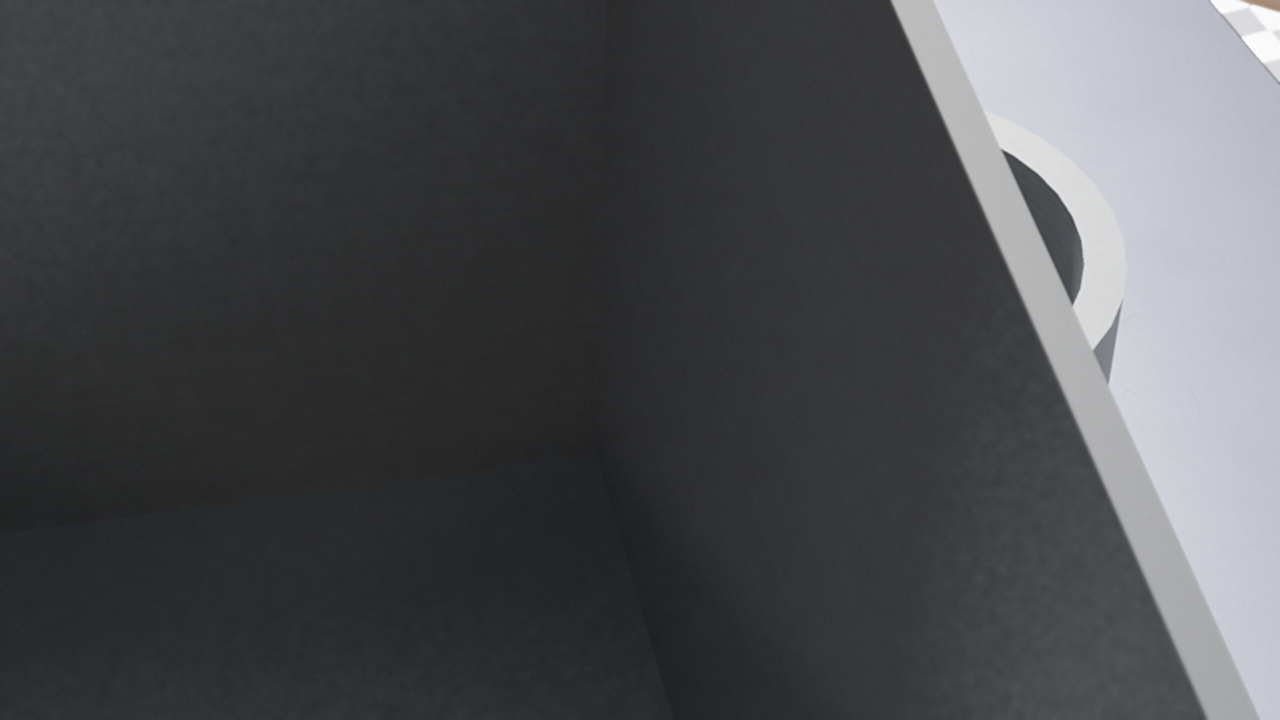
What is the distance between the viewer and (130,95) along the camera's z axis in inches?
22.09

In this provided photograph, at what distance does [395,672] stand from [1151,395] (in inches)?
6.37

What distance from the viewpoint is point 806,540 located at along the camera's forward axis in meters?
0.469

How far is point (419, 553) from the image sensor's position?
2.040 ft

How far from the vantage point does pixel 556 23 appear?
0.570 meters

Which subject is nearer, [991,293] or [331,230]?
[991,293]

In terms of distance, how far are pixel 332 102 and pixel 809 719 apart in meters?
0.149

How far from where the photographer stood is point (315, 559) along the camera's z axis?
0.620 m

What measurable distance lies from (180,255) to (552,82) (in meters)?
0.071

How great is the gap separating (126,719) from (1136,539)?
30.0 centimetres

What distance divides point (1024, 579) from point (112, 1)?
0.774 feet

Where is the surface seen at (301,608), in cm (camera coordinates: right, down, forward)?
(-6.0, 4.4, 61.1)

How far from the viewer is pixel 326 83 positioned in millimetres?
568

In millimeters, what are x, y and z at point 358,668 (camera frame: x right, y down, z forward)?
(-49, 54, 601)

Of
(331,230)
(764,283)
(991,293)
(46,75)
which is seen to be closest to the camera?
(991,293)

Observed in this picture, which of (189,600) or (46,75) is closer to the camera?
(46,75)

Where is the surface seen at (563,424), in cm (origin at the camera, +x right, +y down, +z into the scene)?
(-1.4, 1.2, 63.4)

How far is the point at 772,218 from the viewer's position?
1.524ft

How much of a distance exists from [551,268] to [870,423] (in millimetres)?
190

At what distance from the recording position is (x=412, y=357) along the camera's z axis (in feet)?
2.017

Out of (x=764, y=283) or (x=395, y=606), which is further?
(x=395, y=606)

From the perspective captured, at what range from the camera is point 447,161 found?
23.04 inches

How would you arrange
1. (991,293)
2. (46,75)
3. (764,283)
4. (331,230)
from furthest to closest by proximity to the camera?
1. (331,230)
2. (46,75)
3. (764,283)
4. (991,293)
